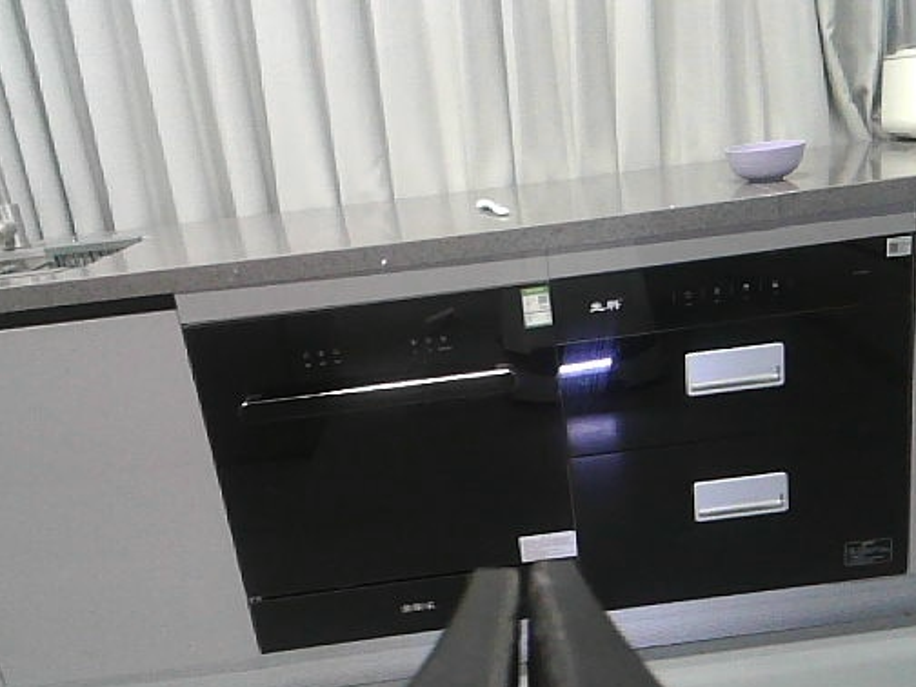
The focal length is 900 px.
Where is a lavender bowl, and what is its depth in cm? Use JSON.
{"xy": [764, 160], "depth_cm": 149.4}
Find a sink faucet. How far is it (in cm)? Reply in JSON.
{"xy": [8, 228], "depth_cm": 182.8}
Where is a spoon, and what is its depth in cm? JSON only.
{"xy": [493, 208], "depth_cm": 159.9}
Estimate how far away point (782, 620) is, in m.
1.680
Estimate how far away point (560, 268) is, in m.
1.433
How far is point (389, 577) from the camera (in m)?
1.595
